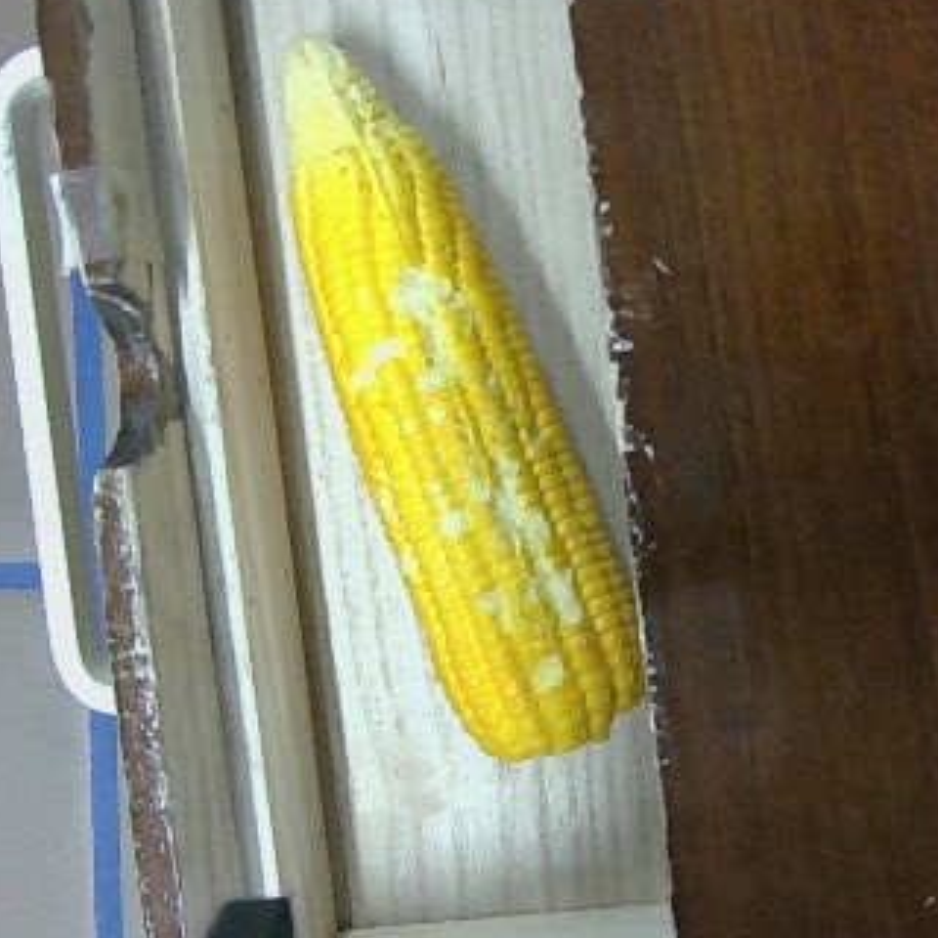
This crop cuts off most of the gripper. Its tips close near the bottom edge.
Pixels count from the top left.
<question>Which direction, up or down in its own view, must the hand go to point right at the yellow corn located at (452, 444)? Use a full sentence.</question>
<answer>Seen from the hand camera, aiming at the yellow corn located at (452, 444) calls for a shift up.</answer>
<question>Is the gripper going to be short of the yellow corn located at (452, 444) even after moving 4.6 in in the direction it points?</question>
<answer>yep</answer>
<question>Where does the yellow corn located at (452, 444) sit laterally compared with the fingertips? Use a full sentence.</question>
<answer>The side-to-side move that centers the gripper on the yellow corn located at (452, 444) is 1.8 in to the left.</answer>
